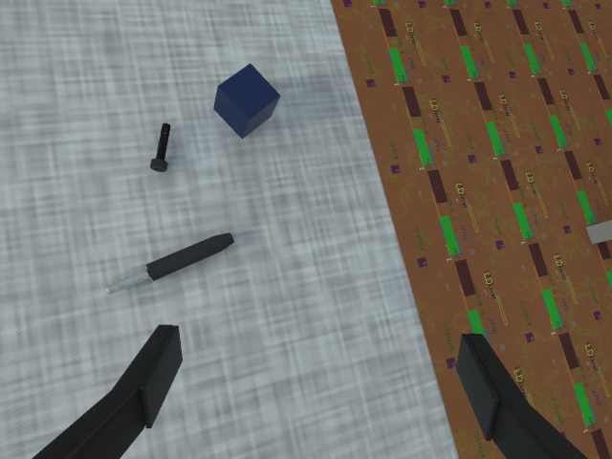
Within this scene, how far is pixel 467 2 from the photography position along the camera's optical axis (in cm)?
166.1

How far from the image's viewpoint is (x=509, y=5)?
1727 mm

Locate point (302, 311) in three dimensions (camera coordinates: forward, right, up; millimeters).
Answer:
(208, -2, -39)

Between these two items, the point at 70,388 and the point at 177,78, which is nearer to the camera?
the point at 70,388

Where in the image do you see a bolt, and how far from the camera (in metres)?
(162, 150), 0.201 metres

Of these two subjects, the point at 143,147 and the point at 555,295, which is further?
the point at 555,295

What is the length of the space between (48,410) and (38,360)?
0.019 m

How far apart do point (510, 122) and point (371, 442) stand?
1615mm

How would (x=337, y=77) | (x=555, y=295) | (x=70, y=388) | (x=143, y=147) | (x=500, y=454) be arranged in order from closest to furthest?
(x=70, y=388) → (x=143, y=147) → (x=337, y=77) → (x=500, y=454) → (x=555, y=295)

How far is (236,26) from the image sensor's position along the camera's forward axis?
0.771 feet

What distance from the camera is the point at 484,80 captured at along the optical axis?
158.8cm

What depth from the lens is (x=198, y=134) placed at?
0.214m

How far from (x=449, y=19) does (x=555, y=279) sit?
0.997 meters

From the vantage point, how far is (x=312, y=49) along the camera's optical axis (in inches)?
9.68

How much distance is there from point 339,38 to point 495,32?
67.09 inches

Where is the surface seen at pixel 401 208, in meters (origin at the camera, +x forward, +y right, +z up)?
(1.352, 0.293, 0.063)

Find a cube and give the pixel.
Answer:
[246,100]

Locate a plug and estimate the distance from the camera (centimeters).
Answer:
[175, 261], 18.8 centimeters

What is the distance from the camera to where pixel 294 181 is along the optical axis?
0.731ft

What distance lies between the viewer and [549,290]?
144.4cm
